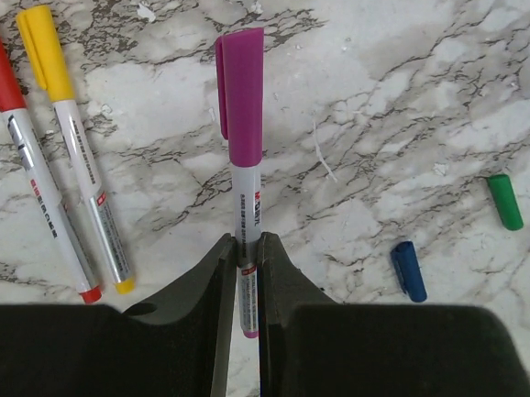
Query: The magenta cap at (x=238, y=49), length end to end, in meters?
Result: 0.040 meters
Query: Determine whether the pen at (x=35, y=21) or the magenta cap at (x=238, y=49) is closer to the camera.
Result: The magenta cap
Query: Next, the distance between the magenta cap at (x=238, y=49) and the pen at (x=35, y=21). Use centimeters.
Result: 11.5 centimeters
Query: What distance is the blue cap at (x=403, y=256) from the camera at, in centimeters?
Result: 22.2 centimeters
